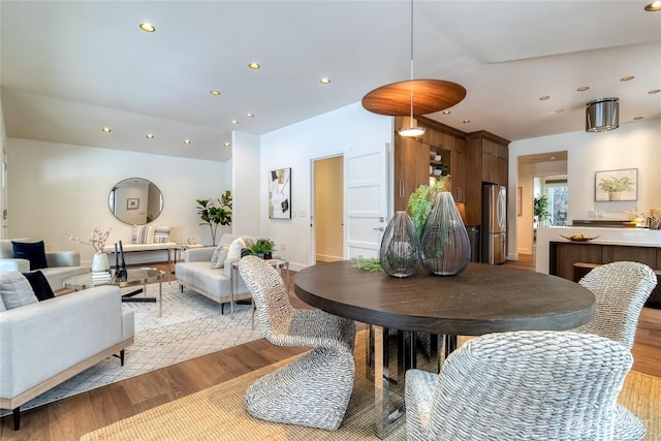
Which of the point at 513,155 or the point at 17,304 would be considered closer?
the point at 17,304

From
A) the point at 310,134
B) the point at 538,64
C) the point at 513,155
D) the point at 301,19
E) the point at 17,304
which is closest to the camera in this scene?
the point at 17,304

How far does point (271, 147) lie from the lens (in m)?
6.16

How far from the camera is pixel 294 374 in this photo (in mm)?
1646

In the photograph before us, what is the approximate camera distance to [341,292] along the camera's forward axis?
132cm

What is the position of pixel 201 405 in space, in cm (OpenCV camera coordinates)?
(-73, 105, 175)

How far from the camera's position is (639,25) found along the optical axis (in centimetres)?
236

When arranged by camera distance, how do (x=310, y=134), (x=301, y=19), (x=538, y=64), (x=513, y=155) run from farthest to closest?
(x=513, y=155) → (x=310, y=134) → (x=538, y=64) → (x=301, y=19)

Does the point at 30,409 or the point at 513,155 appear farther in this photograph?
the point at 513,155

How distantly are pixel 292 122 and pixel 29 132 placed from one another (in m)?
4.65

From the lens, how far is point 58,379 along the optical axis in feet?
5.69

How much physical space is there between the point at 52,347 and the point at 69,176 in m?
5.96

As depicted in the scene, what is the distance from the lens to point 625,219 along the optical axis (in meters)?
5.49

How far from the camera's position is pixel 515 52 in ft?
9.41

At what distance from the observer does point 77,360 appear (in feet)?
6.05

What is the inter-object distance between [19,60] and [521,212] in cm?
992

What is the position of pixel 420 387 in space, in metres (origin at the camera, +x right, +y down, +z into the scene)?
(0.31, 0.58, 1.06)

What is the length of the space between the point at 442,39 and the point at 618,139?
16.6ft

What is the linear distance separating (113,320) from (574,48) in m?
4.28

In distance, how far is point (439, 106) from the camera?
2838 millimetres

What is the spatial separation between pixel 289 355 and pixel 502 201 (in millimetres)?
5839

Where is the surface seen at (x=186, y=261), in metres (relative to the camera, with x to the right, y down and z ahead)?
(-1.95, 0.56, 4.17)

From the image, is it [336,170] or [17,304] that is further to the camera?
[336,170]
